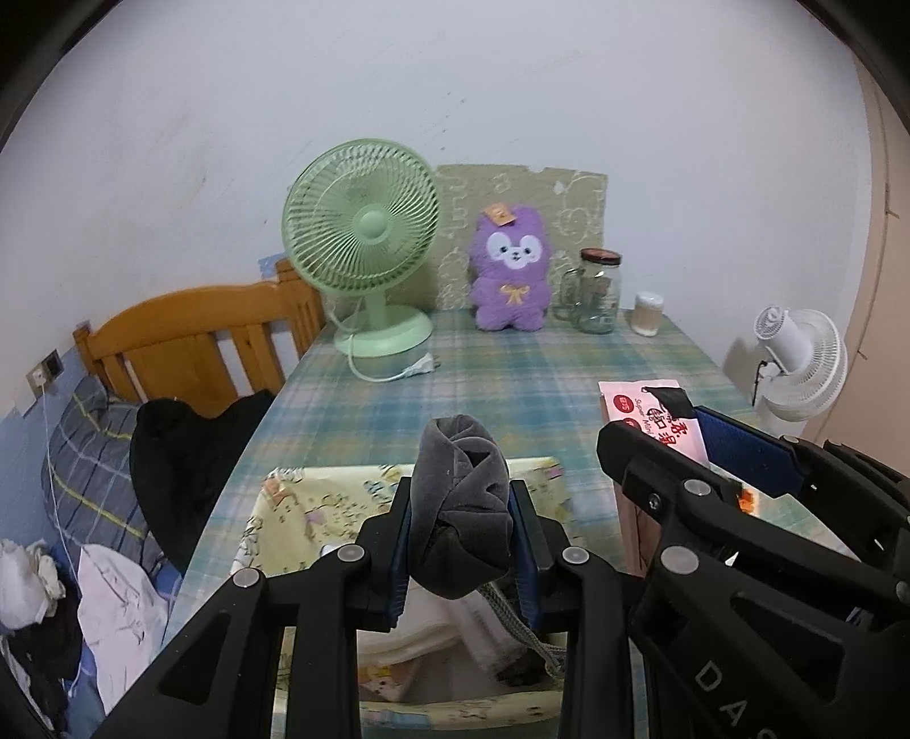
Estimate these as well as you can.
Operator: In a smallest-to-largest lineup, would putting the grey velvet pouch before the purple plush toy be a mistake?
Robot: no
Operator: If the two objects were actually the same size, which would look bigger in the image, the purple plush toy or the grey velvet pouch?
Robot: the grey velvet pouch
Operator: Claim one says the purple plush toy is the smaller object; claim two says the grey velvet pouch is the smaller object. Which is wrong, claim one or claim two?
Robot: claim one
